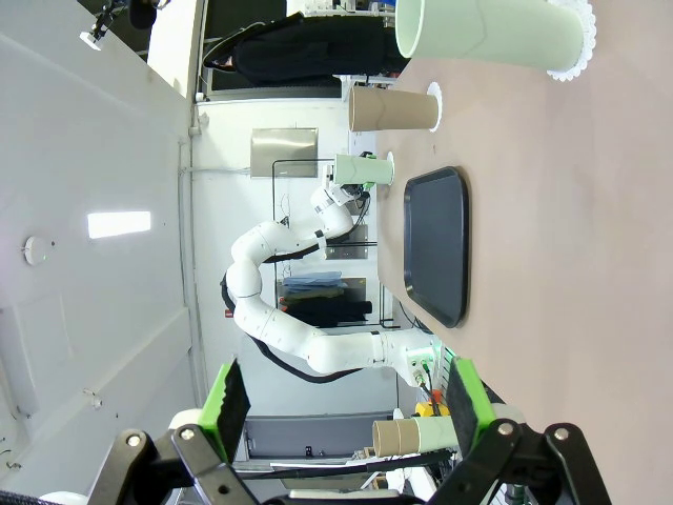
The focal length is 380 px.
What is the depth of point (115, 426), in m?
2.19
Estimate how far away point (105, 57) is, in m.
2.03
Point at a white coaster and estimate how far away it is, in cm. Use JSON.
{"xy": [590, 44], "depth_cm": 24.1}
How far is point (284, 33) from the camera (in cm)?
209.0
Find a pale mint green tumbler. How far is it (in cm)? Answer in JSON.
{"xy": [351, 168], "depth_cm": 101.4}
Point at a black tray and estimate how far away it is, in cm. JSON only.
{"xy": [435, 197], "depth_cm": 67.1}
